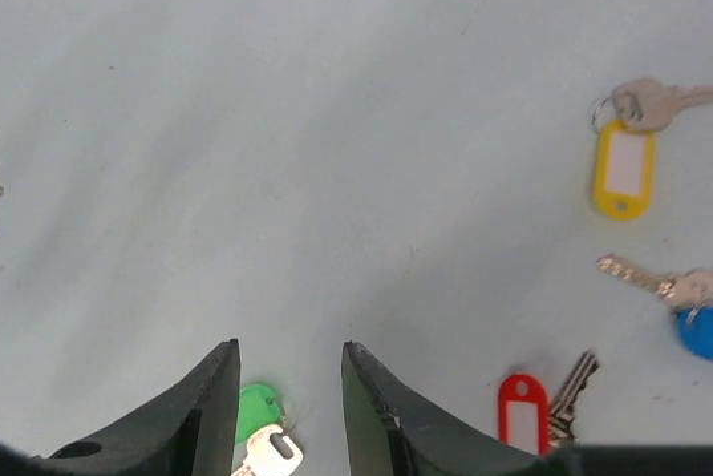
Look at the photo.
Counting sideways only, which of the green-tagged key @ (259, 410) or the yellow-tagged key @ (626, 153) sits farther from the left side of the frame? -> The yellow-tagged key.
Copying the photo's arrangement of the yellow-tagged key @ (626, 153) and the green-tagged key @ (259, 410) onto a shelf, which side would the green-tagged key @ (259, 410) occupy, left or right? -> Left.
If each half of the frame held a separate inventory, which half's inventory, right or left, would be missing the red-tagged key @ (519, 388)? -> Left.
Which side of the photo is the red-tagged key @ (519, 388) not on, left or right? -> Left.
